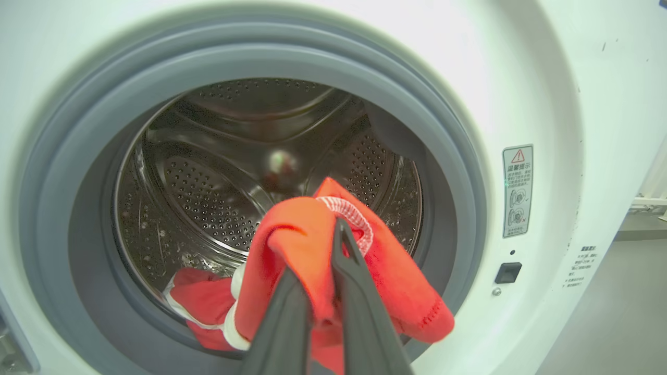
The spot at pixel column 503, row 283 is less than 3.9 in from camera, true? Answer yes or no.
no
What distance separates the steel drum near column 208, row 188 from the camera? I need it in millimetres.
about 513 mm
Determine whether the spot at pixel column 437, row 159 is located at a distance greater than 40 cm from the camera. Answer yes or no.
no
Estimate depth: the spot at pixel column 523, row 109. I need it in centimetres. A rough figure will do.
about 17 cm
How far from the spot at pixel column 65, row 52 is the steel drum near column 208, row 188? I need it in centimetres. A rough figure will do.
about 42 cm
